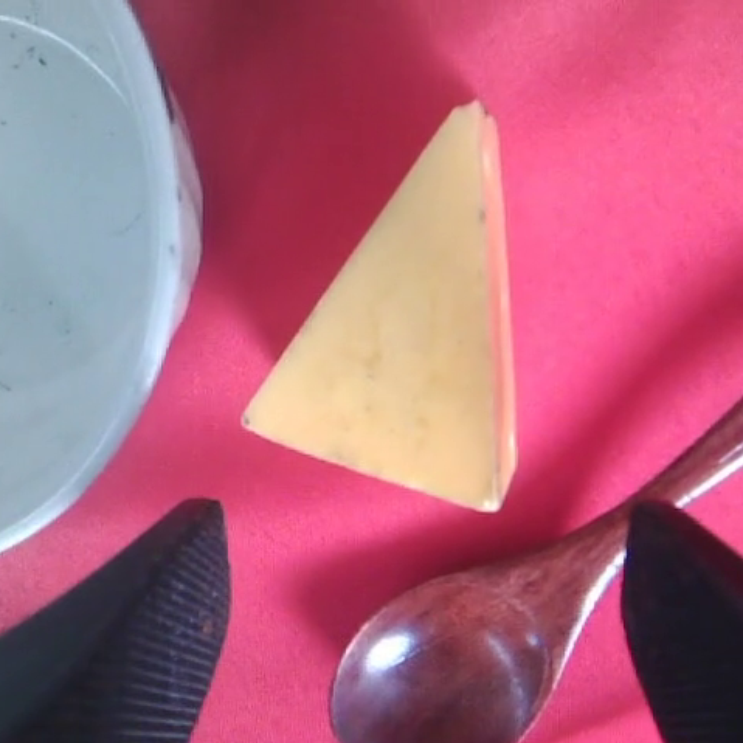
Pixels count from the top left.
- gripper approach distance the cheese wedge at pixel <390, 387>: 2 cm
